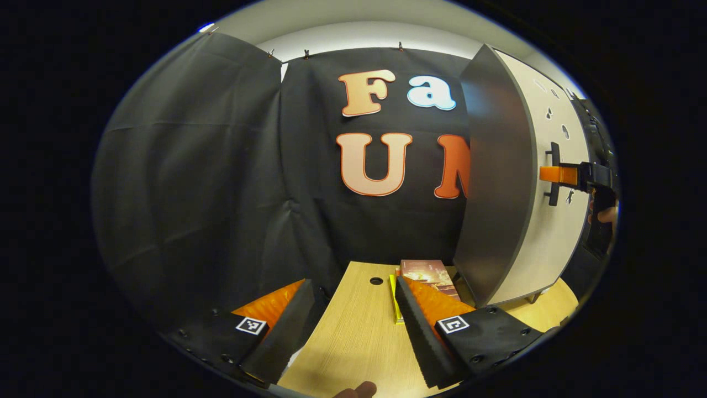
how far away is the surface at (x=430, y=251) from the camera in this shot
Give it in centimeters. Number only. 77.1
What's the camera depth reading for the surface at (x=252, y=233) in centimeters? Number only. 62.7
Can you see whether the surface at (x=487, y=211) or the surface at (x=362, y=283) is farther from the camera? surface at (x=362, y=283)
I need to know which is nearer the camera, the surface at (x=219, y=206) or the surface at (x=493, y=210). surface at (x=493, y=210)
What's the z-distance of the surface at (x=237, y=292) from the camera in centimeters? Number only. 51.5
Q: distance between the surface at (x=237, y=292) and the surface at (x=487, y=211) in centimeters? Number only. 94.4
